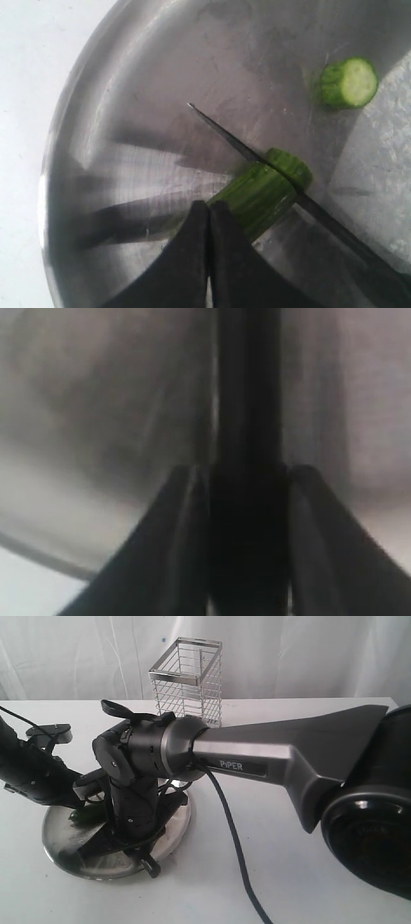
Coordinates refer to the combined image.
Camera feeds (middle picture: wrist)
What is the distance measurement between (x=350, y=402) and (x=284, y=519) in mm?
36

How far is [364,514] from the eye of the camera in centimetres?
13.2

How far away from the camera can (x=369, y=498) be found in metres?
0.130

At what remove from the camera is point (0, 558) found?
0.142m

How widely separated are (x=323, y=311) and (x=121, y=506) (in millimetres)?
57

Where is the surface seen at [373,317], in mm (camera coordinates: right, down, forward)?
(32, -28, 117)

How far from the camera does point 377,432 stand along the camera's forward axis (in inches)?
4.94

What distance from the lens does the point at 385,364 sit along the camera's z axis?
120 millimetres

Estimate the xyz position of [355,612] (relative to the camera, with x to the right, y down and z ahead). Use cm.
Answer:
(1.7, 1.7, 7.5)

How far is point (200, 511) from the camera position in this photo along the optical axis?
0.104 meters

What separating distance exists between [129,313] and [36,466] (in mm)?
38

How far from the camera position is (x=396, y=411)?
0.406ft

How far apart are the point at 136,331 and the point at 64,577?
0.057m

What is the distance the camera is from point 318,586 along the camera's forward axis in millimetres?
82

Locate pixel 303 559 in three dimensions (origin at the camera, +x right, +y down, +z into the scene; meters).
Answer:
(0.014, 0.013, 0.089)

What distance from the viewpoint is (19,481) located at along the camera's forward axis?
0.435 feet
